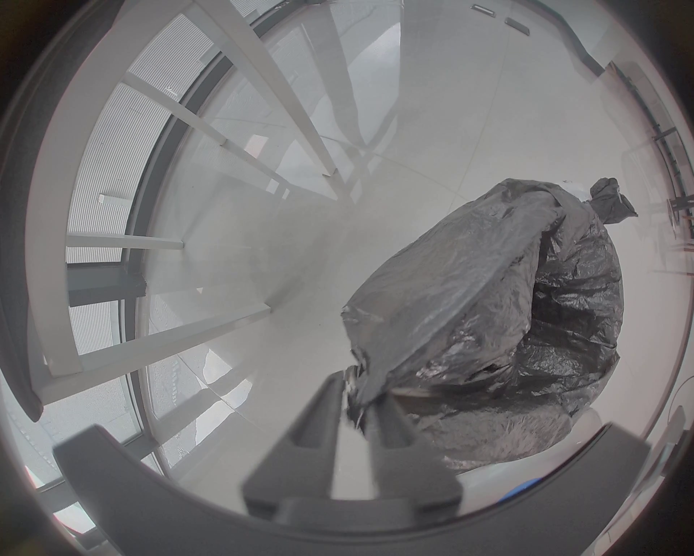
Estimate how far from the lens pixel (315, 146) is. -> Depth: 25.4 cm.
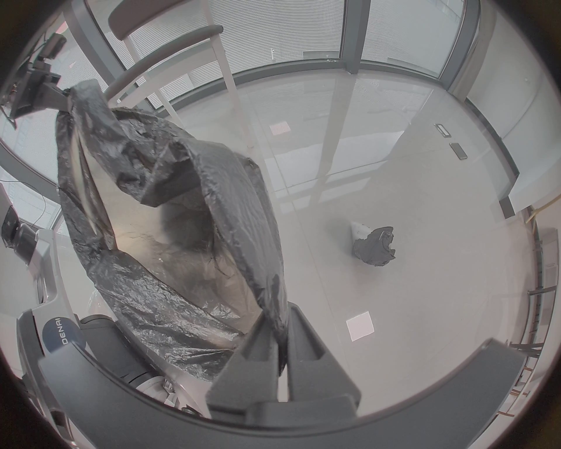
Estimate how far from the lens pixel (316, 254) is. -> Depth: 44.0 cm.
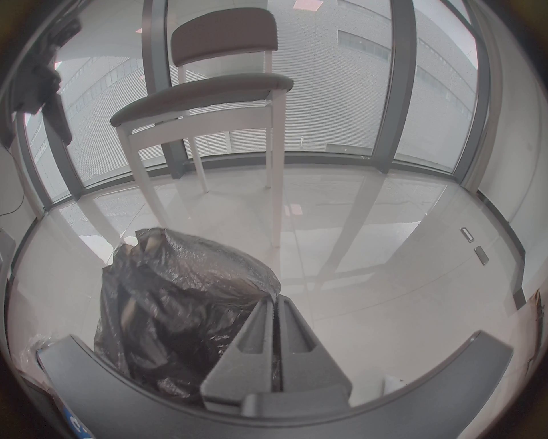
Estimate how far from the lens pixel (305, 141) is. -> Depth: 94.3 cm.
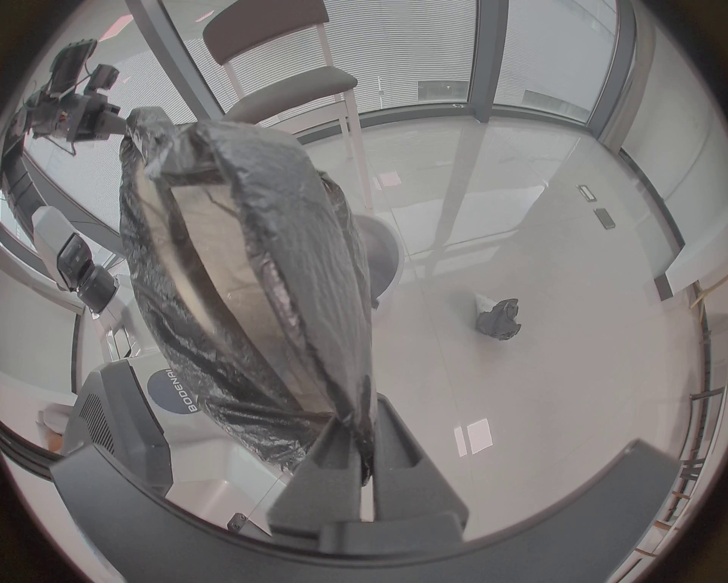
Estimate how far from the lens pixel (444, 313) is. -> Depth: 54.0 cm.
